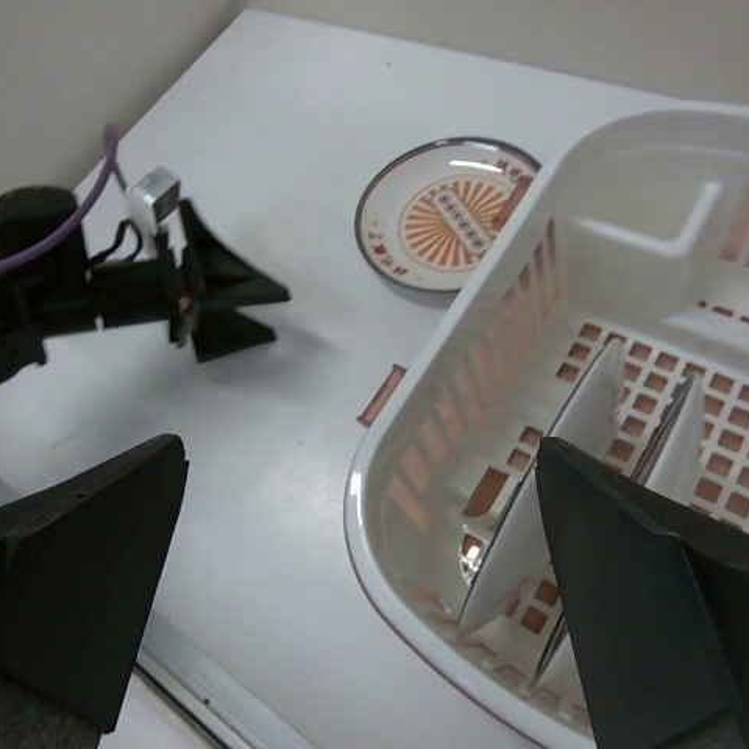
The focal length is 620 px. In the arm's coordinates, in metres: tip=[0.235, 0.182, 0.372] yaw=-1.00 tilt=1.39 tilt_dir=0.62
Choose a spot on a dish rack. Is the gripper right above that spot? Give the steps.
Dish rack: pixel (696, 234)
Spot straight below the gripper: (487, 624)
Gap right in the picture ~ 0.177 m
Gap up in the picture ~ 0.244 m
Picture right, in the arm's axes = (cos(yaw), sin(yaw)) = (cos(-1.00), sin(-1.00)) = (0.540, -0.841)
Picture up, in the arm's axes = (-sin(yaw), cos(yaw)) = (0.841, 0.540)
Move = gap right * picture right + gap up * picture up = 0.177 * (0.540, -0.841) + 0.244 * (0.841, 0.540) = (0.301, -0.017) m
New position = tip + move = (0.235, 0.182) + (0.301, -0.017) = (0.536, 0.165) m
Length of the move = sqrt(0.301**2 + (-0.017)**2) = 0.301 m
Lined up (within 0.02 m)? 0.301 >= 0.02, so no
